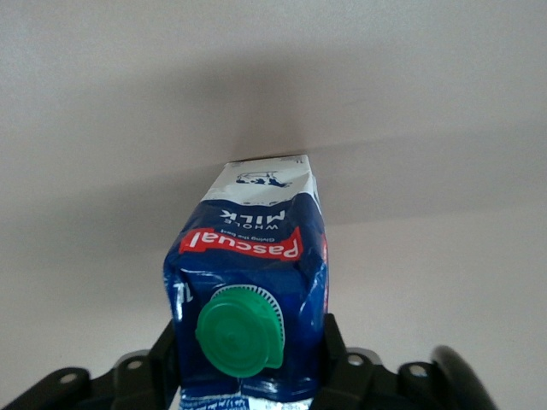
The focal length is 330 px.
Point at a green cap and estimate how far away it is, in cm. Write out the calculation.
Position in the image: (240, 336)
Opposite edges: (239, 287), (239, 377)
Size in pixels = 377 - 287 = 90 px
Physical size ~ 3.6 cm
Distance from the camera = focal length * physical size / size in pixels = 330 * 3.6 / 90 = 13.2 cm
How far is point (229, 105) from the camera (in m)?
0.275
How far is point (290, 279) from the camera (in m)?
0.129
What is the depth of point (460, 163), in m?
0.284
